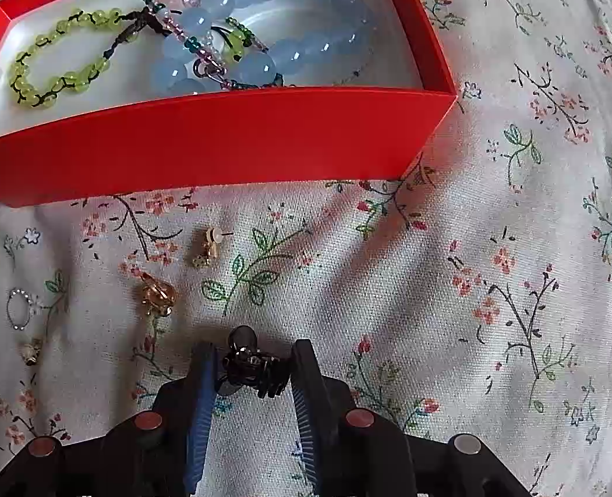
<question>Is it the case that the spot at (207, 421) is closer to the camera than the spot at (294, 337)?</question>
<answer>yes</answer>
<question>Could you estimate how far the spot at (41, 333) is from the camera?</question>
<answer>0.121 m</answer>
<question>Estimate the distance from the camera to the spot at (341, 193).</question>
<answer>0.137 m</answer>
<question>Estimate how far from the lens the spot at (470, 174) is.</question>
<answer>0.133 m</answer>
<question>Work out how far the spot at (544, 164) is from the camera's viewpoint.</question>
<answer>0.138 m</answer>
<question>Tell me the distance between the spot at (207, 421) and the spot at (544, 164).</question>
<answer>0.172 m</answer>
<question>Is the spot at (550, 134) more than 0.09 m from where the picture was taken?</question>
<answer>yes</answer>
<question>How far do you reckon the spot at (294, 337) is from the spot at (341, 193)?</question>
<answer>0.057 m</answer>
